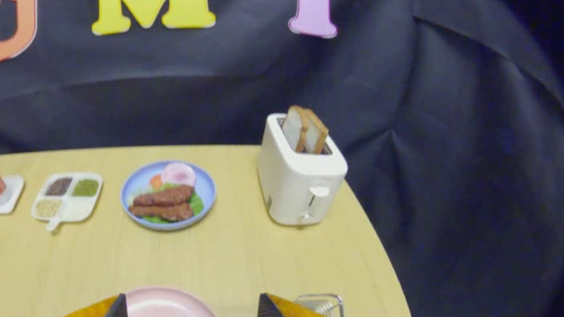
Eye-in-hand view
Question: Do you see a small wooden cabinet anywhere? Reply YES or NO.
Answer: NO.

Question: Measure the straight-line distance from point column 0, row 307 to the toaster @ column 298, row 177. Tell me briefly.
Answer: About 604 millimeters.

